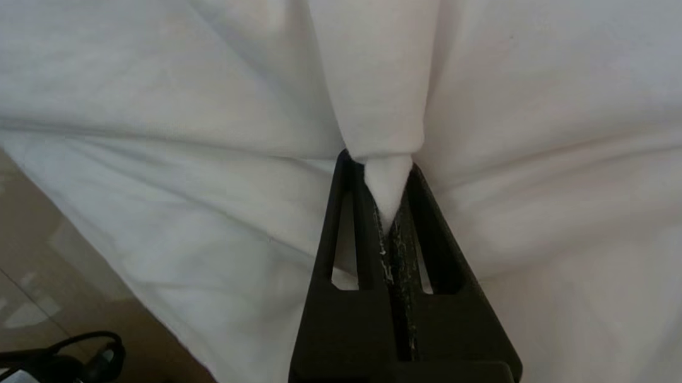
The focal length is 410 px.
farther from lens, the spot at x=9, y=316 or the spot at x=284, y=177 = The spot at x=9, y=316.
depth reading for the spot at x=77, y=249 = 29 in.
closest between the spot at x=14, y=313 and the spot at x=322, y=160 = The spot at x=322, y=160.
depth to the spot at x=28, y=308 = 28 in.
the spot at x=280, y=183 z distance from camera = 6 in.
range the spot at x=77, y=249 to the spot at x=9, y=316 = 6 in.
